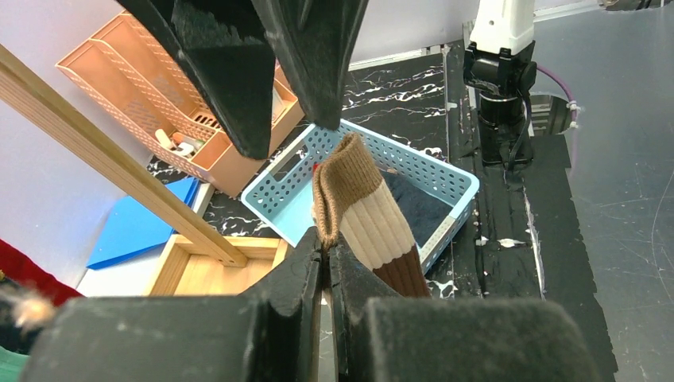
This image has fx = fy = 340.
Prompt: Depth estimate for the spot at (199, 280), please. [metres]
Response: 0.576 m

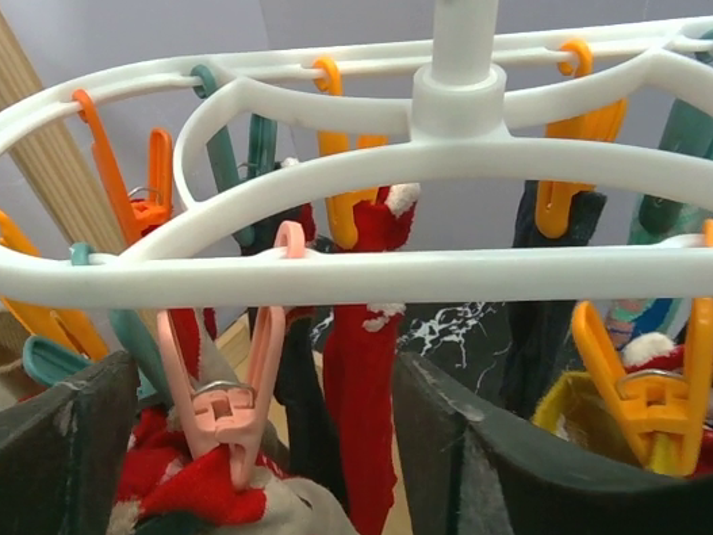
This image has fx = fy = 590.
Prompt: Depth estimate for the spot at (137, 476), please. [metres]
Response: 0.145 m

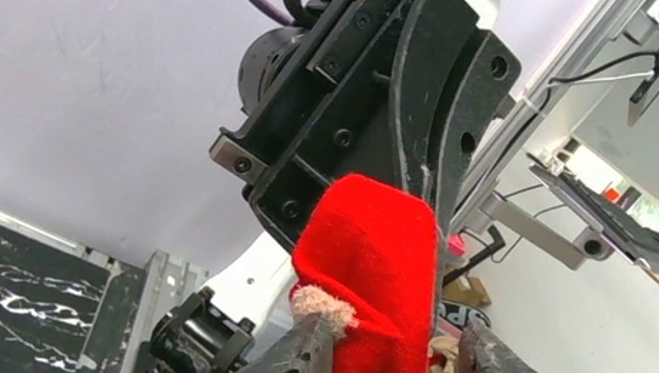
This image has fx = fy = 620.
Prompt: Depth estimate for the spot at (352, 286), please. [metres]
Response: 0.153 m

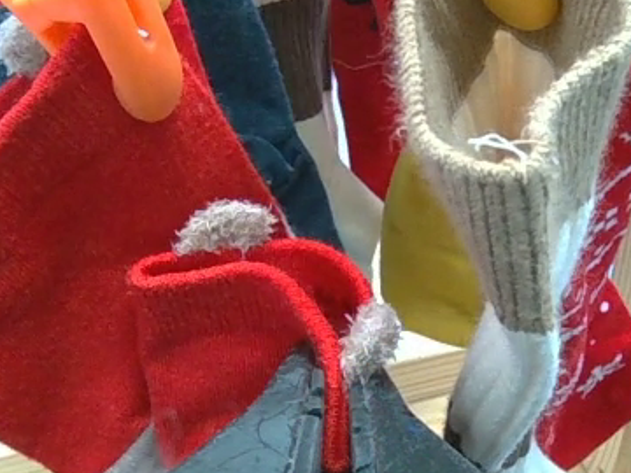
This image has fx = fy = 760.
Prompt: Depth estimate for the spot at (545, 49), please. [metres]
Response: 0.108 m

